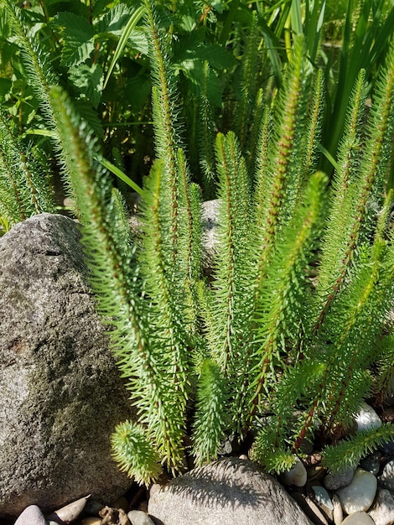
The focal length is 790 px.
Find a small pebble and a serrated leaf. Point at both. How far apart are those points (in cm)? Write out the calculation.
Small pebble: pixel (358, 492), depth ≈ 53.6 cm
Serrated leaf: pixel (204, 53), depth ≈ 65.7 cm
Offset in the image plane ≈ 34.8 cm
Depth offset = 65.7 − 53.6 = 12.1 cm
Total distance = √(offset in the image plane² + depth offset²) = √(34.8² + 12.1²) = 36.8 cm
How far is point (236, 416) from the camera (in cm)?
51.7
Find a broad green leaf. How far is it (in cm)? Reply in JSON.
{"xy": [75, 38], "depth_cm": 62.5}
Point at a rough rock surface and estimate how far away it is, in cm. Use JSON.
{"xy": [225, 496], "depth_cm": 48.5}
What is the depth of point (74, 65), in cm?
62.5
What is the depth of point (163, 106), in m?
0.504
